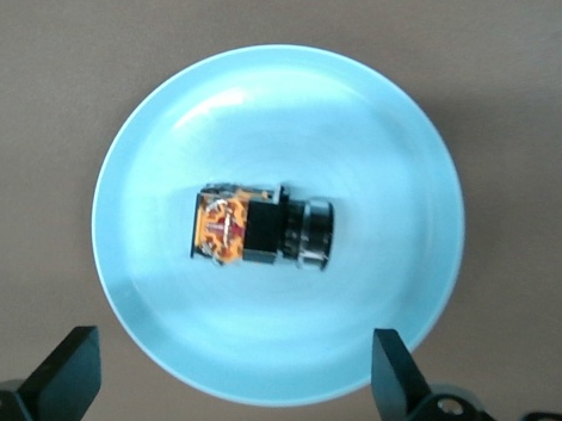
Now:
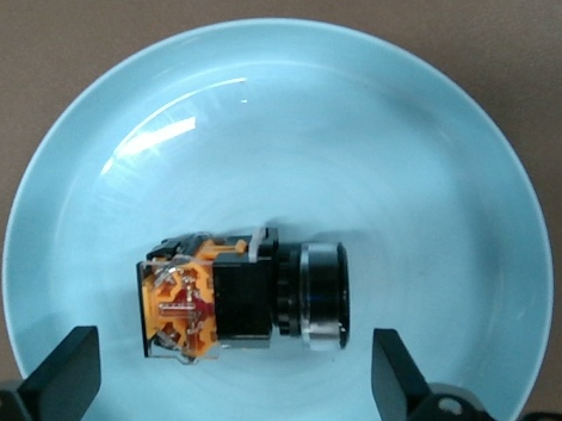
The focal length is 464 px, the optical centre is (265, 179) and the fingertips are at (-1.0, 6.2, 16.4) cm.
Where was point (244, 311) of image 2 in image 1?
[264, 236]
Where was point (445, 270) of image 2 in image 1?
[394, 234]
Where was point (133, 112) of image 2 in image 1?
[200, 93]
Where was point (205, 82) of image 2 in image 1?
[255, 80]
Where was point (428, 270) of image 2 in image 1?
[383, 232]
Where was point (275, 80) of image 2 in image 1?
[303, 86]
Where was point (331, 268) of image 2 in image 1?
[324, 217]
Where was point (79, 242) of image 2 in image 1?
[147, 176]
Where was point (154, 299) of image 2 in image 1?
[204, 219]
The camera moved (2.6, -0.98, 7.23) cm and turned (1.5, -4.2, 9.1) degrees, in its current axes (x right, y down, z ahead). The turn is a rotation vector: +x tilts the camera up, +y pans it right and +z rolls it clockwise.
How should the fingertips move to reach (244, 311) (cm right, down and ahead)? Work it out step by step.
Match in image 1: (264, 236)
Lens distortion: small
Without the rotation = (264, 236) rotated by (-1.5, 4.2, -9.1) degrees = (308, 245)
Shift in y = 245 − 311 = -66 px
Pixels from centre = 245 − 179 = 66 px
Depth = (focal length × move down − pixels from centre × move ahead) / shift = (464 × (-0.98) − 66 × 7.23) / (-66) = (-454.72 − 477.18) / (-66) = -931.9 / (-66) = 14.1 cm
Right of the camera = (x − centre x) × depth / focal length = (244 − 265) × 14.1 / 464 = -0.6 cm
Down from the camera = (y − centre y) × depth / focal length = (311 − 179) × 14.1 / 464 = 4.0 cm
Offset = (right, down, depth) − fingertips = (-0.6, 4.0, 14.1) − (-1.0, 6.2, 16.4) = (0.4, -2.2, -2.3) cm
If I closed now, would that point be between the fingertips? no
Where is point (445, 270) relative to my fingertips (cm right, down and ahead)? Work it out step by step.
Match in image 1: (394, 234)
Lens distortion: small
Without the rotation = (394, 234) rotated by (-1.5, 4.2, -9.1) degrees = (440, 223)
Shift in y = 223 − 270 = -47 px
Pixels from centre = 223 − 179 = 44 px
Depth = (focal length × move down − pixels from centre × move ahead) / shift = (464 × (-0.98) − 44 × 7.23) / (-47) = (-454.72 − 318.12) / (-47) = -772.84 / (-47) = 16.4 cm
Right of the camera = (x − centre x) × depth / focal length = (445 − 265) × 16.4 / 464 = 6.4 cm
Down from the camera = (y − centre y) × depth / focal length = (270 − 179) × 16.4 / 464 = 3.2 cm
Offset = (right, down, depth) − fingertips = (6.4, 3.2, 16.4) − (-1.0, 6.2, 16.4) = (7.4, -3.0, 0.0) cm
If I closed now, would that point be between the fingertips? no
